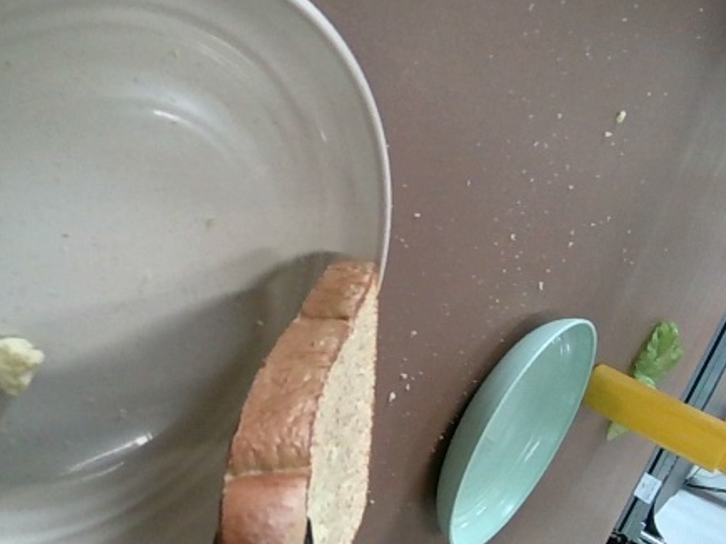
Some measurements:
At what distance from the camera does the point at (x=231, y=479) appear? Measure in centimeters. Answer in JSON. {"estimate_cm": 13.1}
which one is more distant the point at (x=287, y=501) or the point at (x=167, y=154)
Answer in JSON. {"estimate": "point at (x=167, y=154)"}
When you look at this picture and think about how far things are from the camera, which would you say is nearer, the point at (x=0, y=433) or the point at (x=381, y=249)? Answer in JSON. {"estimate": "point at (x=0, y=433)"}
Is the point at (x=337, y=64) further back in the scene than the point at (x=463, y=428)? Answer in JSON. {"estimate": false}
For the log: distance between the point at (x=463, y=428) and the point at (x=0, y=433)? Measure in centimeters. Answer in JSON. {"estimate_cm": 32.2}
